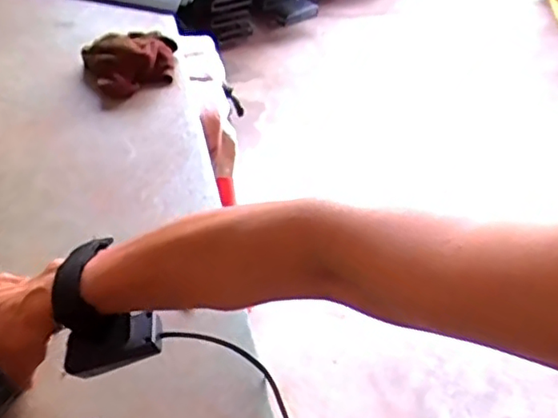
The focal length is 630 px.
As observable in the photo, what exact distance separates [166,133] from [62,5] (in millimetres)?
363

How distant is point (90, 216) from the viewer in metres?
0.657

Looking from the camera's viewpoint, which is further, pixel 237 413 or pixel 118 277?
pixel 237 413

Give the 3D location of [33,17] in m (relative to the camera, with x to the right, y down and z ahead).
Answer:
(-0.365, -0.284, 0.942)

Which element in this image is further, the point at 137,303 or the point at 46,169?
the point at 46,169

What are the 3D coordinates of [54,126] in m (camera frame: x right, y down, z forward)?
(-0.270, -0.099, 0.763)

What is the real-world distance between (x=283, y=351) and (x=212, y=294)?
80.2 centimetres

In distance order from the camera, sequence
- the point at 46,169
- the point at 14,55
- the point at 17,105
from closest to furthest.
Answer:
the point at 46,169, the point at 17,105, the point at 14,55

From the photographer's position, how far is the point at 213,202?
0.685 m

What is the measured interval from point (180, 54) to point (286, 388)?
2.026 feet

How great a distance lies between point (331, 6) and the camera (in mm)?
1914

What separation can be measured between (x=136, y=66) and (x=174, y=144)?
0.132 metres

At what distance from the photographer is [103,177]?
2.290ft

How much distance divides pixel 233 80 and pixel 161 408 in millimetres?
1329

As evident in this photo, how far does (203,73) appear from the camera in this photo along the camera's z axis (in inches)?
41.78

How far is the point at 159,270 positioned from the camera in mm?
387

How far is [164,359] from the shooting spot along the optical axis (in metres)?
0.529

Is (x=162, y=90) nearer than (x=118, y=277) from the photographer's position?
No

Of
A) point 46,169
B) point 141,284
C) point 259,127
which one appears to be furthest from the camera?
point 259,127

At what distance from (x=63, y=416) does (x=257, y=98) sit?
52.47 inches

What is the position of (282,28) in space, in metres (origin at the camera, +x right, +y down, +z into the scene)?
(0.009, -0.535, 1.873)

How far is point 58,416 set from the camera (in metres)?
0.490

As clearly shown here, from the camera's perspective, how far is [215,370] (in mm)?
521
